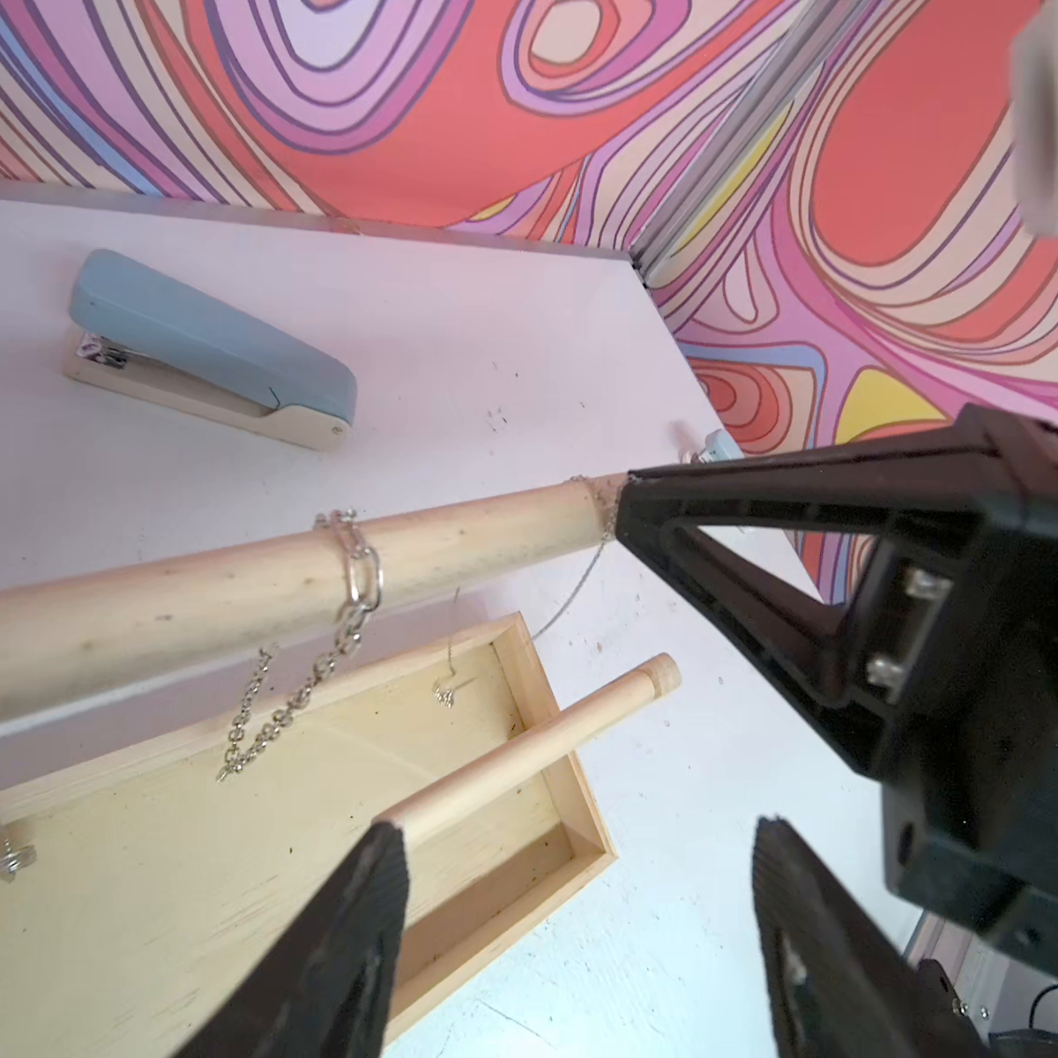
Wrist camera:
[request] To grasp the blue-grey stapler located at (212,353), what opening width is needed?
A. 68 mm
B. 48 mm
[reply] A
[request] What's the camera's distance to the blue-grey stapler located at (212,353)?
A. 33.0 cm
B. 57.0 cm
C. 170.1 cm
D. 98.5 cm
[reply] A
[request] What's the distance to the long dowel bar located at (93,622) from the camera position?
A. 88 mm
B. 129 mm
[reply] A
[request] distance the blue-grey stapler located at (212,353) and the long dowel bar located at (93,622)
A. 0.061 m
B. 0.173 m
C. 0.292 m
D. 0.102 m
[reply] C
